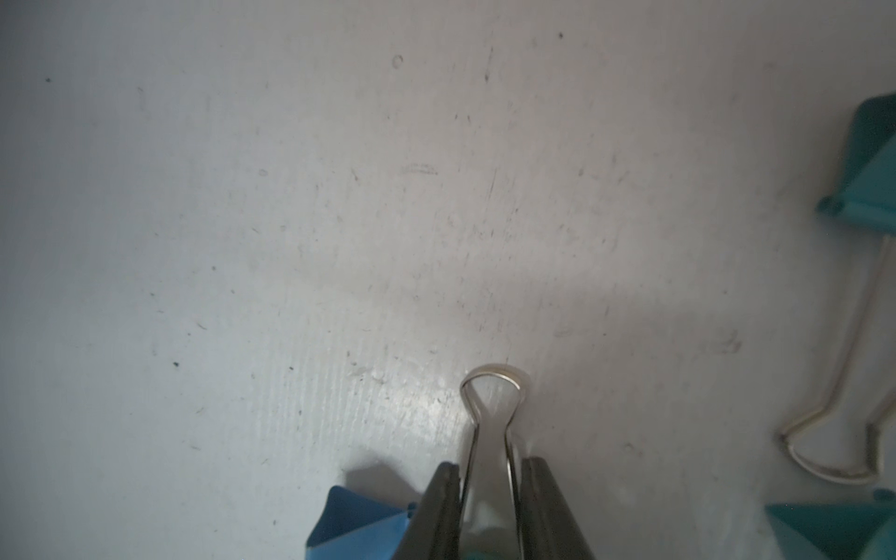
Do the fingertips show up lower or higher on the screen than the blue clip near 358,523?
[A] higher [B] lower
[A] higher
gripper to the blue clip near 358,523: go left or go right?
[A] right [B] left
[B] left
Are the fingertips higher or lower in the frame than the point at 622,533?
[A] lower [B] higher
[B] higher
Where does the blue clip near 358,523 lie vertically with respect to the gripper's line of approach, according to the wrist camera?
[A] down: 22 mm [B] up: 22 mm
[A] down: 22 mm
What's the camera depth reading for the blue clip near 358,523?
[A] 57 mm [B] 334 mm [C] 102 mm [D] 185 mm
[C] 102 mm
